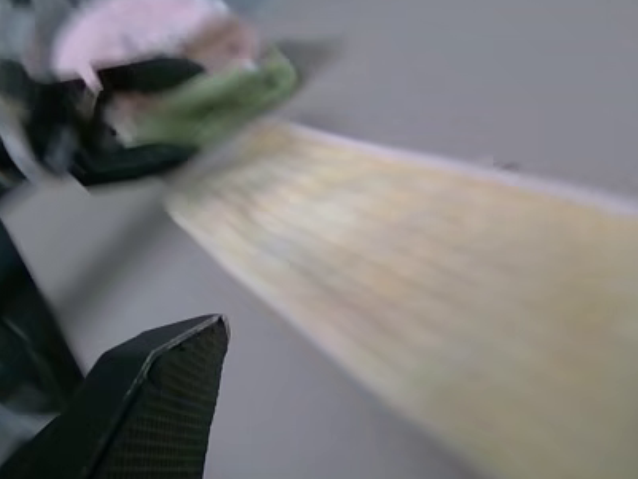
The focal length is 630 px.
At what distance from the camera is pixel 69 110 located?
43.9cm

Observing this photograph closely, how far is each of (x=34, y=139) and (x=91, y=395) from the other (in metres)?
0.40

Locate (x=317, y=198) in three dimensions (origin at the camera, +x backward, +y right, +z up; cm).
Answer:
(-37.8, 0.0, 2.4)

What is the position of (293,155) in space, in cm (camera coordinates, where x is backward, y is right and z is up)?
(-44.5, -1.6, 5.8)

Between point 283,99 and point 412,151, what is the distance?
0.22 meters

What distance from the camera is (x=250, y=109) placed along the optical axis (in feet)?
1.88

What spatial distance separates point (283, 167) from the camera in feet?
1.44

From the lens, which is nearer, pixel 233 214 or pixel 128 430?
pixel 128 430

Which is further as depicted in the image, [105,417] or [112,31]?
[112,31]

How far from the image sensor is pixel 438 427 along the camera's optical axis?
0.21m

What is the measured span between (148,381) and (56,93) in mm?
410

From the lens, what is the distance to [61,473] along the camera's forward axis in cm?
5.9

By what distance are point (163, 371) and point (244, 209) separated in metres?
0.35

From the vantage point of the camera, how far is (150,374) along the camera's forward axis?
7.4 centimetres

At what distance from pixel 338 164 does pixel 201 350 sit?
0.31 metres

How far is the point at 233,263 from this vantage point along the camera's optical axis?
14.95 inches

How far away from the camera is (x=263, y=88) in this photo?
569 mm

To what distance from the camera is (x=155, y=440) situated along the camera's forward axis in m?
0.07

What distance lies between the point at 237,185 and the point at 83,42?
212 mm

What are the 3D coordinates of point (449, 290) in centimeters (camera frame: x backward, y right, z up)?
(-26.2, 5.5, -2.1)
